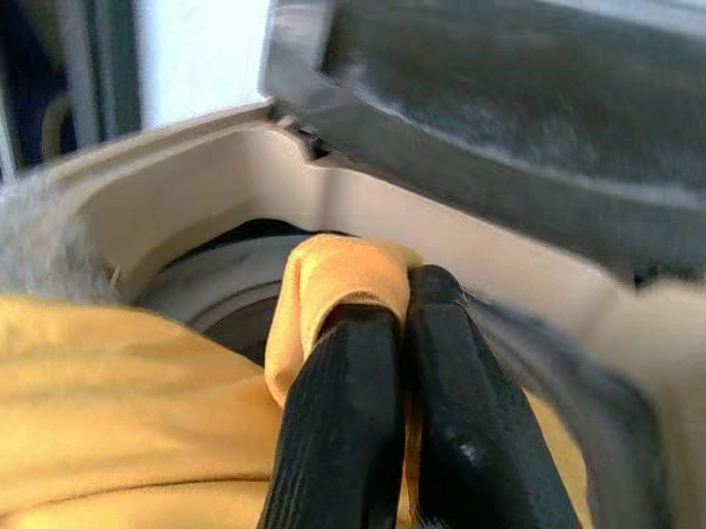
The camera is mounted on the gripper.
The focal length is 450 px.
Is point x=646, y=154 located more distant from the camera compared to point x=231, y=128? Answer: no
Point x=442, y=98 is how far from the camera in cm? Answer: 36.8 cm
Can you tell me whether point x=288, y=180 or point x=397, y=52 is closer to the camera? Answer: point x=397, y=52
